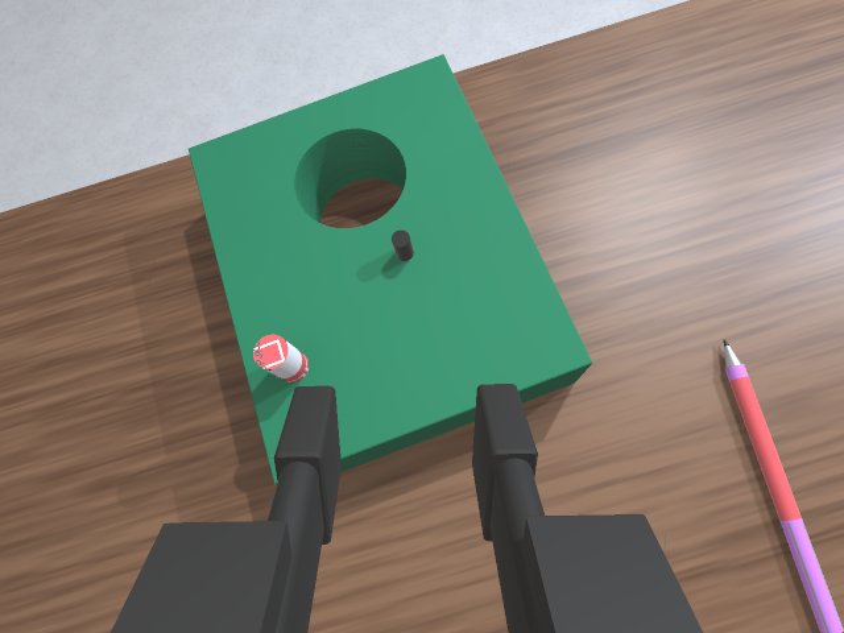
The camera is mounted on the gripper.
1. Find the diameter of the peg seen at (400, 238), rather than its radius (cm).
0.8
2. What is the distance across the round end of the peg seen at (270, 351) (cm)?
1.4
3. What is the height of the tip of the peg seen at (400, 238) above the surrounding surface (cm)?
1.5
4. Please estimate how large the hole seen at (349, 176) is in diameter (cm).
5.3
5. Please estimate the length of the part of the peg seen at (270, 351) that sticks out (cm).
2.6
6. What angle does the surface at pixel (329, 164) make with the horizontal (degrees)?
90
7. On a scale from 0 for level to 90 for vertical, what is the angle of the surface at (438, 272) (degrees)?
0
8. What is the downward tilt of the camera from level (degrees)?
71
